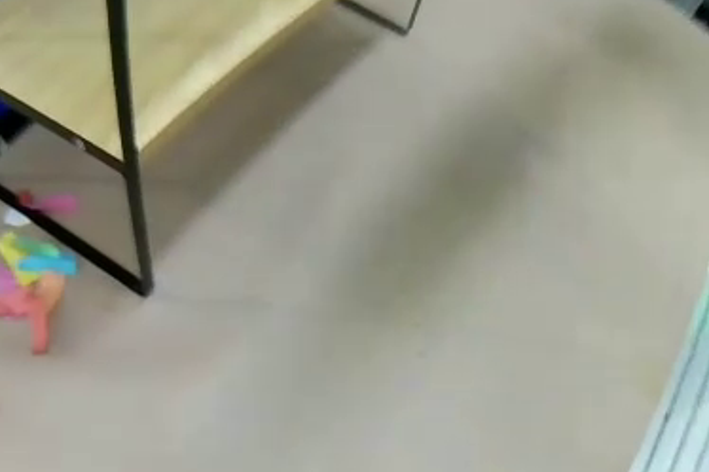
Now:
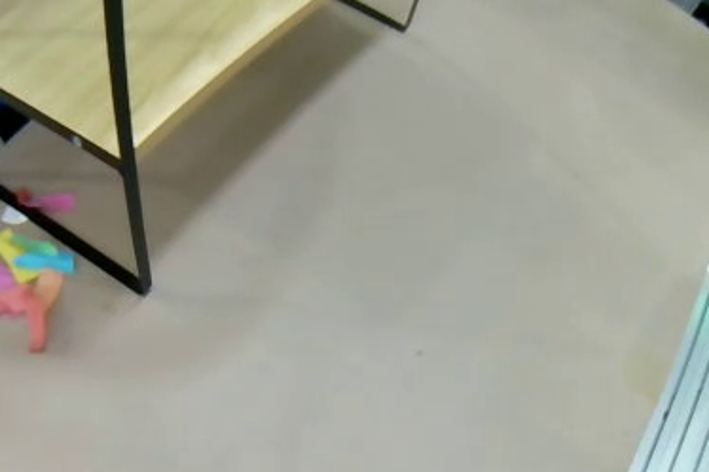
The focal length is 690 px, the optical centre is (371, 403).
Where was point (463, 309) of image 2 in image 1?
[464, 311]
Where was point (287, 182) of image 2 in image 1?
[288, 185]
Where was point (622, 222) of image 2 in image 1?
[623, 224]
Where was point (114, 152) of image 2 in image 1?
[117, 154]
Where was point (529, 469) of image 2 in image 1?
[530, 470]
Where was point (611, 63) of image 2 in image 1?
[611, 66]
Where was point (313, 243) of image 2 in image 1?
[315, 245]
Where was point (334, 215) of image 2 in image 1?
[335, 217]
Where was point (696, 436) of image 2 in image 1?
[697, 438]
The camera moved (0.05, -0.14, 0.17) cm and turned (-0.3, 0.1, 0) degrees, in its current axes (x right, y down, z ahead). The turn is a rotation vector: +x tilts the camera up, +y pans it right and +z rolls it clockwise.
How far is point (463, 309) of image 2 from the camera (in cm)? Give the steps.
Match in image 1: (464, 311)
Lens distortion: small
Without the rotation = (464, 311) rotated by (0.3, -0.1, 0) degrees = (463, 307)
Shift in y = 307 - 309 = -2 px, too small to triangulate
Depth by eye ~ 55.4 cm
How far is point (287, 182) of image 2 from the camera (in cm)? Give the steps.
Match in image 1: (288, 185)
Lens distortion: too large to triangulate
Depth by eye ~ 56.0 cm
